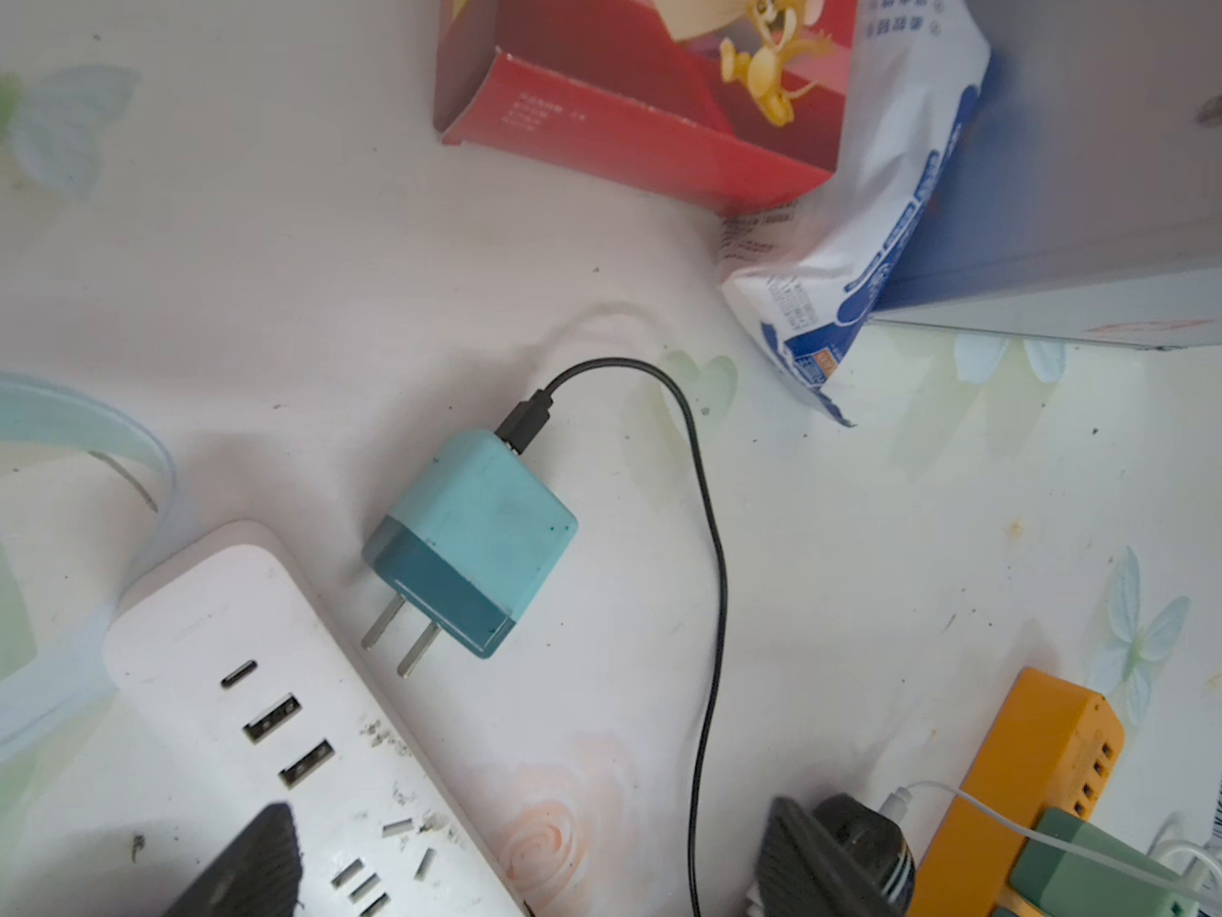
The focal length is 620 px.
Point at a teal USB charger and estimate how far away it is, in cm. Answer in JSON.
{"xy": [466, 547], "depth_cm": 15.8}
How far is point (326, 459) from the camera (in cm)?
16.7
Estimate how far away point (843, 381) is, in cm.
24.5
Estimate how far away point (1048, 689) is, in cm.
30.9
